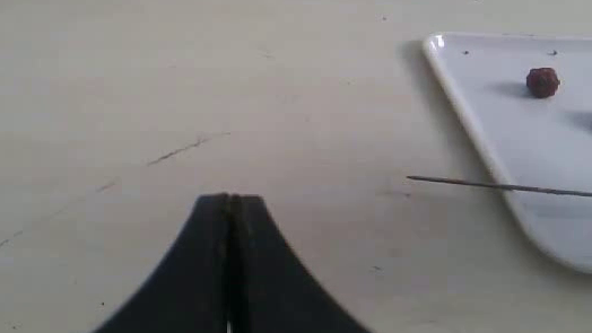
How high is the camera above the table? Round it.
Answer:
It's 26 centimeters up.
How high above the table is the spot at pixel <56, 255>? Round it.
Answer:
Its height is 0 centimeters.
